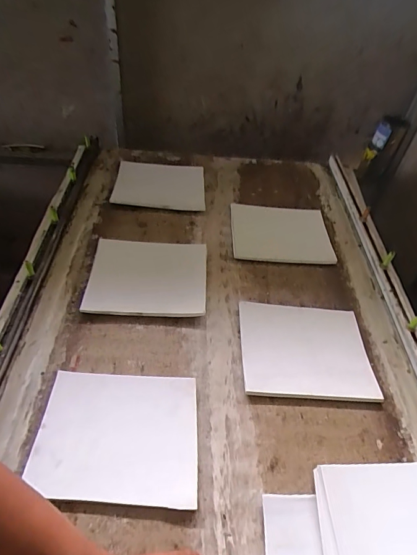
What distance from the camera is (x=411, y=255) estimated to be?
136.0cm

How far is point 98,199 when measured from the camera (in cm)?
95.8

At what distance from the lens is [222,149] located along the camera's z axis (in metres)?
1.518

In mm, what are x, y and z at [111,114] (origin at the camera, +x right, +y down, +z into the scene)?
(-358, -602, 1341)

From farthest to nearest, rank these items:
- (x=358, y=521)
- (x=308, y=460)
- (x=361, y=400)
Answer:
(x=361, y=400)
(x=308, y=460)
(x=358, y=521)

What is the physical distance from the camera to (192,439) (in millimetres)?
608

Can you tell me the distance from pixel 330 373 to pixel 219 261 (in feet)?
1.185

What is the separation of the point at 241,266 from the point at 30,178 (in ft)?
3.264

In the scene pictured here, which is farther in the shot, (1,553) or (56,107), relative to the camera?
(56,107)

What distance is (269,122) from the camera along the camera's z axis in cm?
136.8

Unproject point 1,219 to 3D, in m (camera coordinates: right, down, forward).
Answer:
(-0.805, -0.225, 1.412)

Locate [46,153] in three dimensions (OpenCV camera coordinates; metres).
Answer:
(-0.613, -0.470, 1.375)

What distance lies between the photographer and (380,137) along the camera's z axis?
53.78 inches

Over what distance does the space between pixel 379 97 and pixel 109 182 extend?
999 millimetres

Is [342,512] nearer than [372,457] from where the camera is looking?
Yes

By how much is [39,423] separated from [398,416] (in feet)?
2.136

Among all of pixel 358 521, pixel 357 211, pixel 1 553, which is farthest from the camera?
pixel 357 211

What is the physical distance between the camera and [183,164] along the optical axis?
1142mm

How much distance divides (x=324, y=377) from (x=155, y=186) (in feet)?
2.149

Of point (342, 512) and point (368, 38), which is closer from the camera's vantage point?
point (342, 512)

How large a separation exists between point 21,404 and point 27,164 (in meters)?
1.063

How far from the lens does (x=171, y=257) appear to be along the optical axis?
2.838ft

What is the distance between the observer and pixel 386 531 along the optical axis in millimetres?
537
